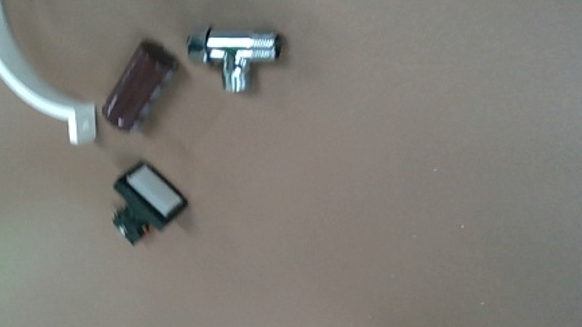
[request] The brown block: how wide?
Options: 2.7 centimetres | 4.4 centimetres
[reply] 2.7 centimetres
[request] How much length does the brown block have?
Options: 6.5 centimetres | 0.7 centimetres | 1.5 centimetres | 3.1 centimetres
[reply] 6.5 centimetres
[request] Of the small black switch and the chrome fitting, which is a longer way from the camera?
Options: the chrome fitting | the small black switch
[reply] the small black switch
